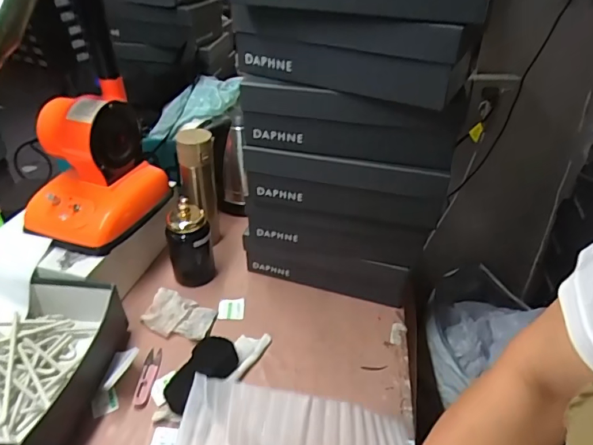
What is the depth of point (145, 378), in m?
0.693
